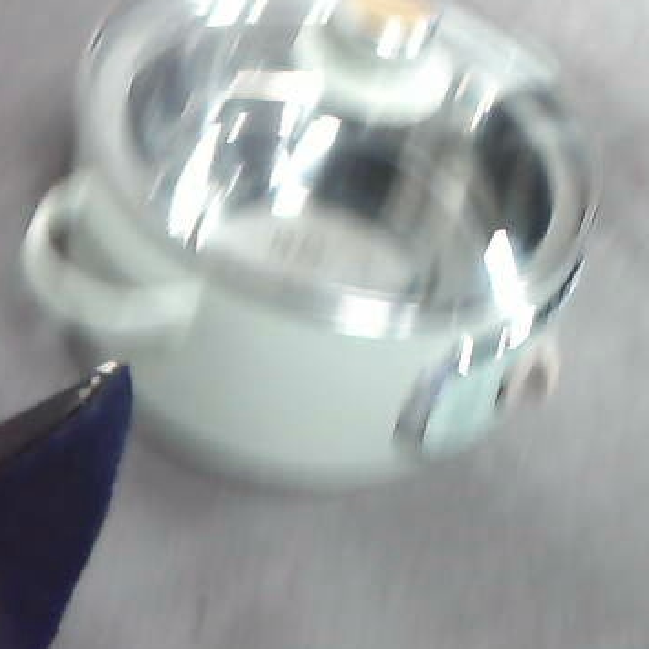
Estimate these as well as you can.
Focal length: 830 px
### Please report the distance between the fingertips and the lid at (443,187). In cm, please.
~36.4 cm

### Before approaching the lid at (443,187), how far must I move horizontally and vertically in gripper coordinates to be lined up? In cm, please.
right: 1.7 cm / down: 8.2 cm

